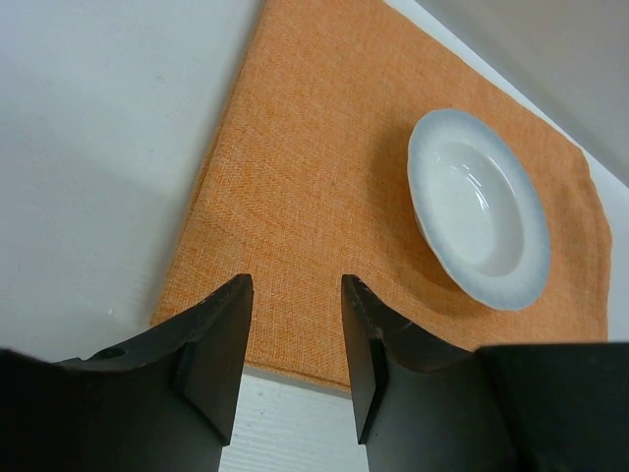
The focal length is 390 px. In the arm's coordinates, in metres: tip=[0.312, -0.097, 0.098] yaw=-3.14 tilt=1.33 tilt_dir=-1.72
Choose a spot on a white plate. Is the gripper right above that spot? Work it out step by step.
White plate: pixel (479, 210)
Spot straight below the gripper: (226, 323)
Offset right in the image ~ 0.234 m
Offset up in the image ~ 0.127 m
Image right, in the arm's axes = (cos(yaw), sin(yaw)) = (cos(-3.14), sin(-3.14)) = (-1.000, -0.002)
Image up, in the arm's axes = (-sin(yaw), cos(yaw)) = (0.002, -1.000)
Move = offset right * image right + offset up * image up = 0.234 * (-1.000, -0.002) + 0.127 * (0.002, -1.000) = (-0.234, -0.127) m
Target = tip + move = (0.312, -0.097) + (-0.234, -0.127) = (0.078, -0.224) m
Length of the move = sqrt((-0.234)**2 + (-0.127)**2) = 0.266 m
Lined up (within 0.02 m)? 0.266 >= 0.02, so no
